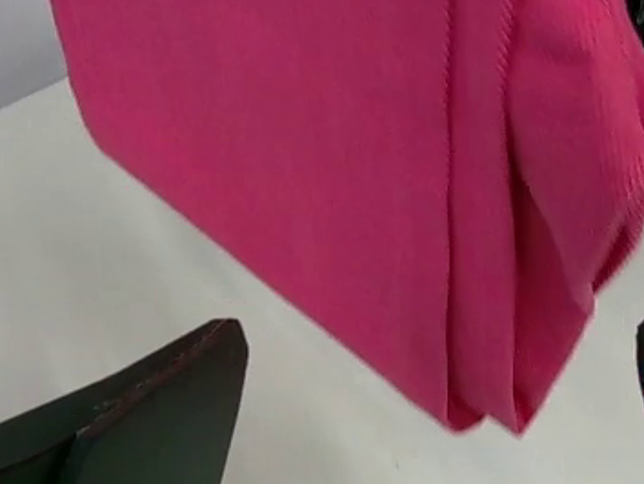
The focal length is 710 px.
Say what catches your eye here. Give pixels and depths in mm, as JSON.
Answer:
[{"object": "trousers", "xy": [386, 82], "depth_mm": 177}]

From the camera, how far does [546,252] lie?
173 mm

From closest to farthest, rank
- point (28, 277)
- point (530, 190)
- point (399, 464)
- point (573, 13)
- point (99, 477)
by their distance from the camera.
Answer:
1. point (99, 477)
2. point (573, 13)
3. point (530, 190)
4. point (399, 464)
5. point (28, 277)

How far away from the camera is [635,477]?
1.210 feet

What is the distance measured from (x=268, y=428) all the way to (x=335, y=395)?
0.044 m

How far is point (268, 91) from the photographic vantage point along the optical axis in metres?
0.220

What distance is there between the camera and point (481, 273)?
189 millimetres

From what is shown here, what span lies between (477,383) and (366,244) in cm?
5.6

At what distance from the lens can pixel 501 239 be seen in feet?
0.576

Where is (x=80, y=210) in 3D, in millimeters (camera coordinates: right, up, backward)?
(-175, 23, -556)

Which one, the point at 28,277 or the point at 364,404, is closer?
the point at 364,404

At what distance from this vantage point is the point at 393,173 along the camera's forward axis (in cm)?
19.4

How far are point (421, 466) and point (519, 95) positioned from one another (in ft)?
0.987

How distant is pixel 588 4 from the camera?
13.1cm

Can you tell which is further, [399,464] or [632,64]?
[399,464]

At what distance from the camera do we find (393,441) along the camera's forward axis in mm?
412

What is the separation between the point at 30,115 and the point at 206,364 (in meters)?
0.549

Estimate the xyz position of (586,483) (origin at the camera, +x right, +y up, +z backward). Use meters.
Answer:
(0.146, -0.134, -0.374)
